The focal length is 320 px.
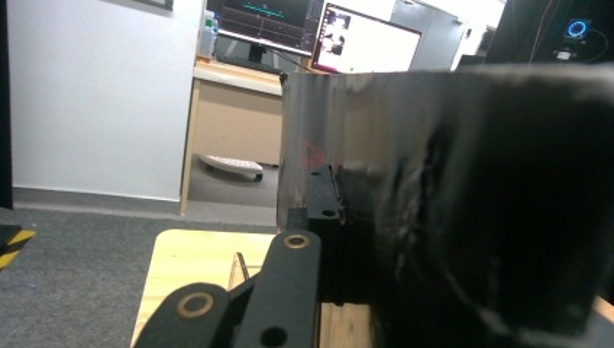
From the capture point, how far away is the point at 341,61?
1.83m

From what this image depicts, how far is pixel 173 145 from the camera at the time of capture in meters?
1.46

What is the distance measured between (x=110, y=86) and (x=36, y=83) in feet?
0.84

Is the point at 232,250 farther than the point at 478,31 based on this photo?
No

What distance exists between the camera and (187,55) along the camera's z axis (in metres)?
1.31

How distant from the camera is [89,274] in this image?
1.13 metres

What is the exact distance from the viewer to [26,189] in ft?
4.49

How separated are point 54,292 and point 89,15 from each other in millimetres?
995

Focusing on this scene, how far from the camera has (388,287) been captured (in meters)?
0.07

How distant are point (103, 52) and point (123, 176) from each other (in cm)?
54.3

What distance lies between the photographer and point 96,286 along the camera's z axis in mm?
1092

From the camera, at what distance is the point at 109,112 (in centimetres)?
132.9

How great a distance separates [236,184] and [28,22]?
4.039 feet

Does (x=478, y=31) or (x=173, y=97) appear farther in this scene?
(x=478, y=31)

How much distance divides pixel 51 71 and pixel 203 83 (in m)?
0.56

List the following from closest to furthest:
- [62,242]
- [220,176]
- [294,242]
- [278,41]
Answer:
[294,242] → [62,242] → [278,41] → [220,176]

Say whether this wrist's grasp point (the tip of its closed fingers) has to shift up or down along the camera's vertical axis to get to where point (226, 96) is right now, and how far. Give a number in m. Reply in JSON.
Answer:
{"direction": "up", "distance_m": 0.365}

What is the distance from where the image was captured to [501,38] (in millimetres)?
1422

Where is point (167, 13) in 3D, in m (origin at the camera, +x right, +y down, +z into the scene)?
(-0.553, -0.631, 1.228)

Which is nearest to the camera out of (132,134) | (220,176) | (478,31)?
(132,134)

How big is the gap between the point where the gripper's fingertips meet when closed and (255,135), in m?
1.49

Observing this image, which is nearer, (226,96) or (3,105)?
(3,105)

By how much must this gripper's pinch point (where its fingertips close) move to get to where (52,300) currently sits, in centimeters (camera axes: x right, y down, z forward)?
(-82.7, 39.9, 88.6)

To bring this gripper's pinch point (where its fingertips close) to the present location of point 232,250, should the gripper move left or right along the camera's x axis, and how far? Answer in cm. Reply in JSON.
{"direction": "left", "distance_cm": 12.0}

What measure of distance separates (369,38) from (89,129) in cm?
149.9

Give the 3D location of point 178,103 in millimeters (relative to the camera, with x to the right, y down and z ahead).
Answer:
(-569, -311, 1384)

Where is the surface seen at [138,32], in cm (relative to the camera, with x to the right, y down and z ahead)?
(-66.8, -55.8, 123.0)
